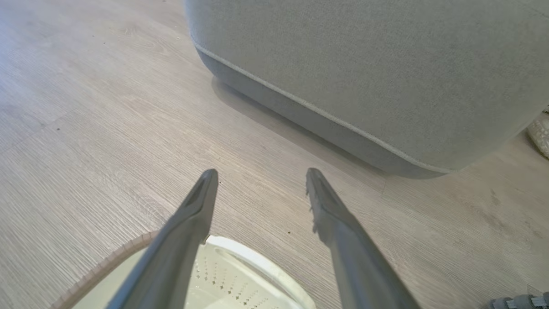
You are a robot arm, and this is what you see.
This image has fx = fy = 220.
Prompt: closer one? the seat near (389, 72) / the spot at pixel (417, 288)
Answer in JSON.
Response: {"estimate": "seat near (389, 72)"}

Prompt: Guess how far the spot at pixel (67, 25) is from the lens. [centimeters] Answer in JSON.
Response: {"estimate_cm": 59.7}

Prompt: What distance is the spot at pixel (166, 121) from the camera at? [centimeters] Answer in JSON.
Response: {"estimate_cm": 47.0}

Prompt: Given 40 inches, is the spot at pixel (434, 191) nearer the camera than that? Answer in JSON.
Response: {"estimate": true}

